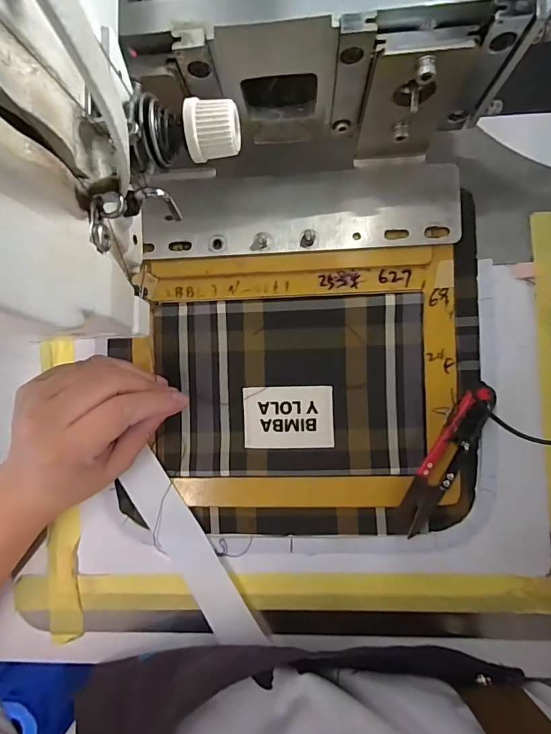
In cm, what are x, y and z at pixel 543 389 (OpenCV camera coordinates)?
(17.4, 1.5, 27.2)

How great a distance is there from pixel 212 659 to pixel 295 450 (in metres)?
0.129

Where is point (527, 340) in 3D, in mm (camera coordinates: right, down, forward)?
(163, -17, 272)

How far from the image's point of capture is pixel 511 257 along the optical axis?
27.5 cm

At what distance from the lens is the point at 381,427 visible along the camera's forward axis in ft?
0.908

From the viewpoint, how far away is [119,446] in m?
0.252

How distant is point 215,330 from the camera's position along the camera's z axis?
0.938ft

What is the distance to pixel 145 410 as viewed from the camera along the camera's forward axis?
0.228 m

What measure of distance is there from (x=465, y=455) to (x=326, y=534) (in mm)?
105

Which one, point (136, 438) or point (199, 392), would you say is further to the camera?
point (199, 392)

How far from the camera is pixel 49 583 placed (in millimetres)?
289

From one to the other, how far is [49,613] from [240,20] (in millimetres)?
370

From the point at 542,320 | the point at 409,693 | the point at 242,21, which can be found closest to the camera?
the point at 242,21

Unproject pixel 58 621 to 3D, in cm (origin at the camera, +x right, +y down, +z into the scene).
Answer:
(-15.1, 17.7, 28.7)

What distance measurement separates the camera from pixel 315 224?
27.0 cm

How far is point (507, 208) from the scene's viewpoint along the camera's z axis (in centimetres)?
27.4

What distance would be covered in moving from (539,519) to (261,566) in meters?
0.184

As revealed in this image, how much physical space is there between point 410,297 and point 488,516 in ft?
0.490

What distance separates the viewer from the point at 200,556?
0.280m

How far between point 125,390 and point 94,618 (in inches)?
6.99

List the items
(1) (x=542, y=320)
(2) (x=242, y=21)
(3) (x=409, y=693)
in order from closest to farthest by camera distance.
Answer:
(2) (x=242, y=21), (3) (x=409, y=693), (1) (x=542, y=320)

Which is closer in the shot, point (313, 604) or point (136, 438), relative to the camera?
point (136, 438)
